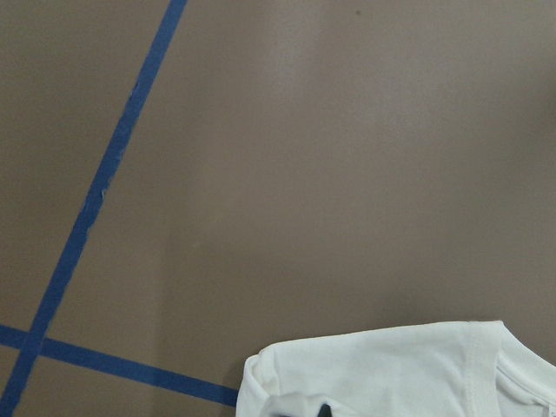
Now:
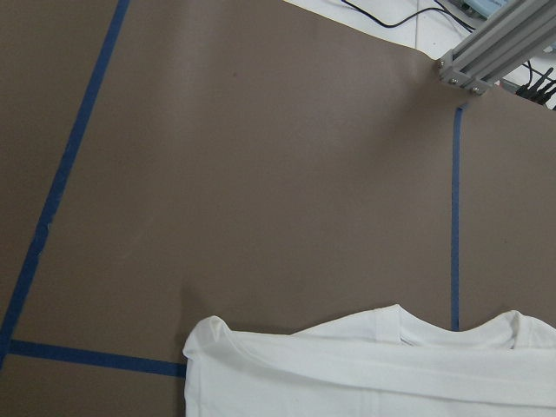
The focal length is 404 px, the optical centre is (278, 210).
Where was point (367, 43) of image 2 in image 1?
out of view
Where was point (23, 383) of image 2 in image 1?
[55, 395]
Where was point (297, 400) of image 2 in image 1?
out of view
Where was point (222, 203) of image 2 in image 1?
[324, 187]
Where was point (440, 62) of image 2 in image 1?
out of view
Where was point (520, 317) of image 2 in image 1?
out of view
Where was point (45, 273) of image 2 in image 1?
[94, 254]
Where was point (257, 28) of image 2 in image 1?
out of view
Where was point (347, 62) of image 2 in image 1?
[501, 14]
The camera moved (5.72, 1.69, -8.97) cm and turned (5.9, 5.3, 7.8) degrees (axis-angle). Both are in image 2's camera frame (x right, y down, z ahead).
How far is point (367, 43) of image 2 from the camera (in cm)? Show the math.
Match in image 1: out of view, so can't triangulate
Depth by eye ≈ 48.5 cm
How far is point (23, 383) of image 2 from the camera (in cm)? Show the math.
Match in image 1: (55, 395)
Lens distortion: small
Without the rotation = (55, 395) rotated by (-5.9, -5.3, -7.8) degrees = (22, 496)
Shift in y = 496 − 383 = 113 px
Pixels from centre = 496 − 210 = 286 px
Depth = (focal length × move down − pixels from centre × move ahead) / shift = (404 × 1.69 − 286 × (-8.97)) / 113 = (682.76 − (-2565.42)) / 113 = 3248.18 / 113 = 28.7 cm
